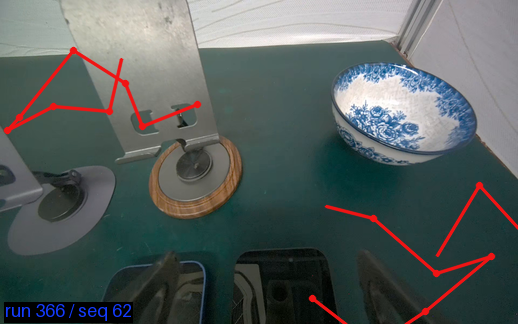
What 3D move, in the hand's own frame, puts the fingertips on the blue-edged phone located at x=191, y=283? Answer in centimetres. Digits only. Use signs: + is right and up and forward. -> (-5.5, -5.4, +2.2)
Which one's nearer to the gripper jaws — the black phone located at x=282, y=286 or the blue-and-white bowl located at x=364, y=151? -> black phone
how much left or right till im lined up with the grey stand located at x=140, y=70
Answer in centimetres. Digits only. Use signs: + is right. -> -8.0
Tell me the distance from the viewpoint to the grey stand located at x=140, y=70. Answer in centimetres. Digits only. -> 11.9
